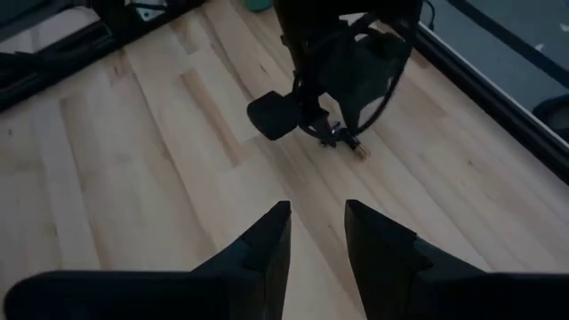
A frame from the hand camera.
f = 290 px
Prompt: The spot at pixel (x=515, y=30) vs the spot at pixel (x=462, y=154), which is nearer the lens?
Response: the spot at pixel (x=462, y=154)

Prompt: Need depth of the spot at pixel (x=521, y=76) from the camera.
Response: 128.3 centimetres

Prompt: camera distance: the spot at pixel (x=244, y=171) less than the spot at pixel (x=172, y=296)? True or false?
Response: false

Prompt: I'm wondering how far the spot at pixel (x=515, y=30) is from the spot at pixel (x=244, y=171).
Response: 165.4 centimetres

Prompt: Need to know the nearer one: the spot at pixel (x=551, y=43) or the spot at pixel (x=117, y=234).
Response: the spot at pixel (x=117, y=234)

